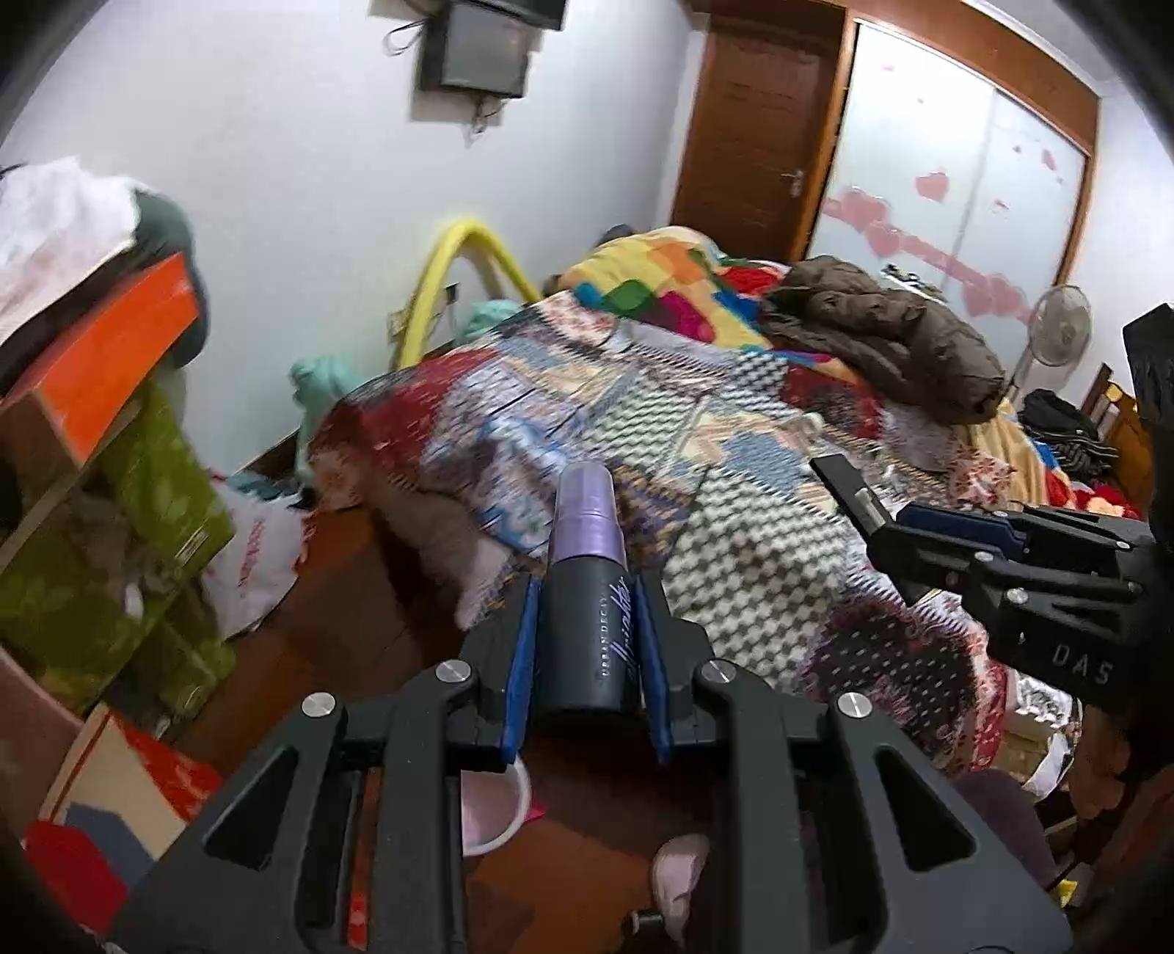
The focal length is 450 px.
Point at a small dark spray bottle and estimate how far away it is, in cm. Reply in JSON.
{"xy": [588, 624], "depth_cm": 9.9}
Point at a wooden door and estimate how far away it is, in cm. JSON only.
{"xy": [756, 118], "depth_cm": 204.9}
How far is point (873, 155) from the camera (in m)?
1.473
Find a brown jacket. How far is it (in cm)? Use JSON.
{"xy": [881, 338], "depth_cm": 68.3}
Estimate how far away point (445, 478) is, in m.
0.492
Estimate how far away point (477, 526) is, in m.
0.459
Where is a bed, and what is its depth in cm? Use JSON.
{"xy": [734, 470], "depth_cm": 54.0}
